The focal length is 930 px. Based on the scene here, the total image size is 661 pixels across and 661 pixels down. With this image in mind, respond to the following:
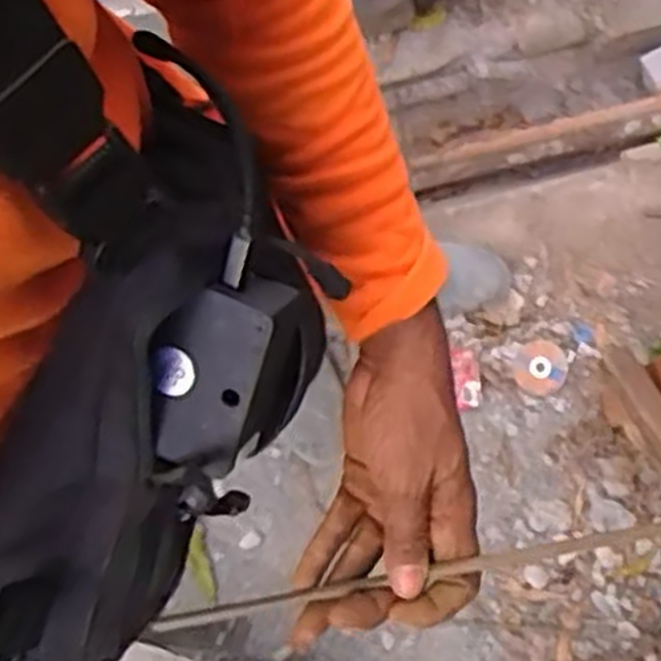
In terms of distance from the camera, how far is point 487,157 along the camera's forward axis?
152.1 cm

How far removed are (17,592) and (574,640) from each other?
110.9 cm

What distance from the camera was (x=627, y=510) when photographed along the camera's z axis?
4.444 feet

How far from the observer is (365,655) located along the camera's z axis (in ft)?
4.563

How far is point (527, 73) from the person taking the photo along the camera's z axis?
1.562 m

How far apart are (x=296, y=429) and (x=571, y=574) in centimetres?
44.7

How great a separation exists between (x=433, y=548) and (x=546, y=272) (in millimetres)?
1006

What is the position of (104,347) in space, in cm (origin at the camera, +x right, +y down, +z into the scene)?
(-8.5, 0.4, 38.2)

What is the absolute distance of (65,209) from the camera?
30.6cm

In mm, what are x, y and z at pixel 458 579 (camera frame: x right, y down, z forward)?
(71, 132, 521)

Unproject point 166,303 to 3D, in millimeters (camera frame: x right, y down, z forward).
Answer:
(-59, -12, 359)

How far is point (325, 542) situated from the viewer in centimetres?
54.4

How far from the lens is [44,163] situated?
0.287 meters

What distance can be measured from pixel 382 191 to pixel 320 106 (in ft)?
0.195

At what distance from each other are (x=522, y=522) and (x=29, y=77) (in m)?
1.232

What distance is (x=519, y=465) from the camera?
1414 millimetres

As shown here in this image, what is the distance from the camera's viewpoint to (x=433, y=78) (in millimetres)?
1558
